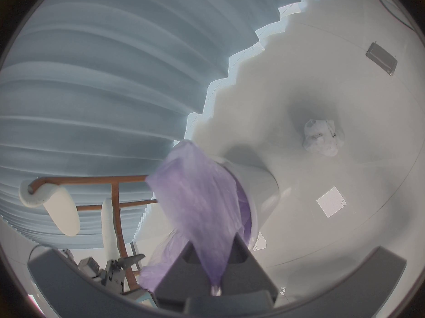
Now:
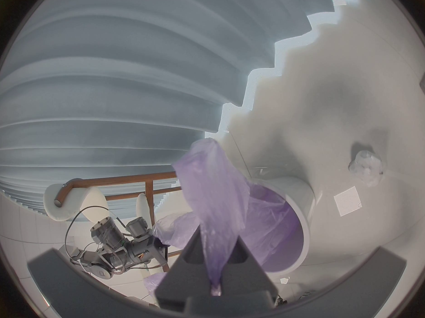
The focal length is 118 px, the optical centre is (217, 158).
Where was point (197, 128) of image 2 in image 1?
[165, 136]
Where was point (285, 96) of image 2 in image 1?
[238, 99]
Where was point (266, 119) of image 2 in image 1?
[225, 122]
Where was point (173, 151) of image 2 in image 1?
[144, 162]
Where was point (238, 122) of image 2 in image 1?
[202, 129]
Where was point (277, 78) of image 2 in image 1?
[232, 86]
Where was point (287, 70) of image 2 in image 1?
[239, 78]
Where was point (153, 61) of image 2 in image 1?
[125, 74]
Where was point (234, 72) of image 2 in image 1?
[195, 84]
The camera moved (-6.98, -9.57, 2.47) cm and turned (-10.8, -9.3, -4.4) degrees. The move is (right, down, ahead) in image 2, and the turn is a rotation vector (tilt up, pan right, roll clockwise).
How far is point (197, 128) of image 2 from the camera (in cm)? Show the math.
Same point in image 1: (165, 136)
Lens distortion: small
Without the rotation = (165, 136) rotated by (10.8, 9.3, 4.4) degrees = (187, 110)
Shift in y = 110 - 128 = -18 px
Pixels from centre = 110 - 158 = -48 px
Depth = (focal length * move down - pixels from centre * move ahead) / shift = (118 * (-9.57) - (-48) * 2.47) / (-18) = (-1129.26 - (-118.56)) / (-18) = -1010.7 / (-18) = 56.2 cm
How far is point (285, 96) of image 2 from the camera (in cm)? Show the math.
Same point in image 1: (238, 99)
Lens distortion: too large to triangulate
Depth ≈ 37.6 cm
